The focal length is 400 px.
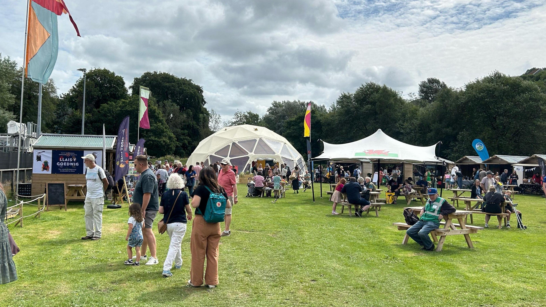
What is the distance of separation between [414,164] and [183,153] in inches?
1149

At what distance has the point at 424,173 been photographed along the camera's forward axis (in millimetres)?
26672

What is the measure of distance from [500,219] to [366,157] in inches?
256

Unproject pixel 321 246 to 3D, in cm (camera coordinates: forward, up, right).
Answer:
(794, -187, 97)

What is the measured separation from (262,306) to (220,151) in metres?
26.7

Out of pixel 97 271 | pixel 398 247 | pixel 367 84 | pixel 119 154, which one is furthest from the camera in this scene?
pixel 367 84

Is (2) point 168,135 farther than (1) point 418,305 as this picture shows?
Yes

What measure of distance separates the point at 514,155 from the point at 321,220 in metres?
32.0

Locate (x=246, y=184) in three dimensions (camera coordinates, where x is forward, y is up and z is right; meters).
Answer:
(27.70, -2.18, -1.88)

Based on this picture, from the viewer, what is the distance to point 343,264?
258 inches

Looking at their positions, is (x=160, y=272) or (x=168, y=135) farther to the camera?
(x=168, y=135)

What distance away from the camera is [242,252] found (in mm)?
7281

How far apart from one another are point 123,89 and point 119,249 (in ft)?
141

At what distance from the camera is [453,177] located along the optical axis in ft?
92.4

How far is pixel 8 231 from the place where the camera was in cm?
381

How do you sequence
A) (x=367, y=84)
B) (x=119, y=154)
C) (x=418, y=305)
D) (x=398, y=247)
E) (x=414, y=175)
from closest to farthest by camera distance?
(x=418, y=305), (x=398, y=247), (x=119, y=154), (x=414, y=175), (x=367, y=84)

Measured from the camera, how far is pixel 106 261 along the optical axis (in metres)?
6.45

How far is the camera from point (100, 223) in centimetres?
843

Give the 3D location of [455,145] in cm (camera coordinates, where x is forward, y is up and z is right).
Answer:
(4050, 77, 1869)

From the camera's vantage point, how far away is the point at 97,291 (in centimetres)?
496

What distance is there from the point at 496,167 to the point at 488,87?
35.9 ft

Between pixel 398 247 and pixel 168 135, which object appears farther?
pixel 168 135

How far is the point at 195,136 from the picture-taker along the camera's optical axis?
176ft
